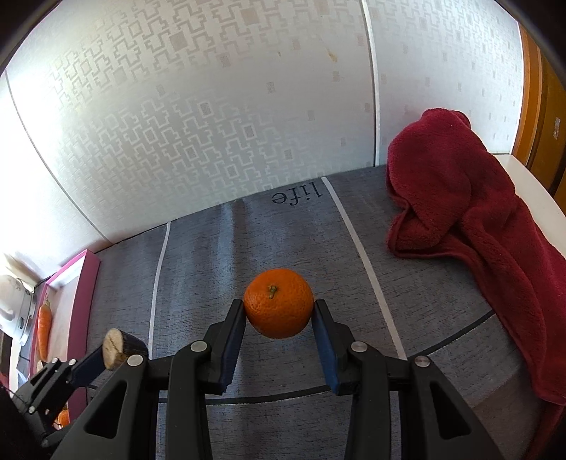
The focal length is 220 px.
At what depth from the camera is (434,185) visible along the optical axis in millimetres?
147

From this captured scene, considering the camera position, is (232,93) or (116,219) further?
(116,219)

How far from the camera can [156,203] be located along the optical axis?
0.235 meters

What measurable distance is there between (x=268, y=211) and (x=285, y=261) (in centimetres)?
6.7

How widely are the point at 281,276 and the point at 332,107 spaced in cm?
17.8

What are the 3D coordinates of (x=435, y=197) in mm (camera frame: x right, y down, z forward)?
(132, -42, 146)

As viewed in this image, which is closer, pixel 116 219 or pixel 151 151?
pixel 151 151

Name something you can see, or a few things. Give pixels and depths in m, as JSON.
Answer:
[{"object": "crumpled dark red towel", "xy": [460, 212], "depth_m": 0.137}, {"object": "orange mandarin", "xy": [279, 302], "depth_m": 0.103}, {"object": "grey mat", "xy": [283, 230], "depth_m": 0.205}]

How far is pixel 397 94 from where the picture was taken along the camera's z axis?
0.551 ft

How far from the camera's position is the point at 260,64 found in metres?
0.140

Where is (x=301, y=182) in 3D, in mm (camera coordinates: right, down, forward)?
(27, -75, 244)

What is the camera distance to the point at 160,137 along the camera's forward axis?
0.175m

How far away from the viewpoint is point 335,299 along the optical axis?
0.502 feet

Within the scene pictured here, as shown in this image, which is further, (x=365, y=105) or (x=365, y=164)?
(x=365, y=164)

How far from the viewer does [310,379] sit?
122 millimetres

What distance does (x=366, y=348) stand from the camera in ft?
0.249

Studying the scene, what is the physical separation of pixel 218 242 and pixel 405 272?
0.175 metres

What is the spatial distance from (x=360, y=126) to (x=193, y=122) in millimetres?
174
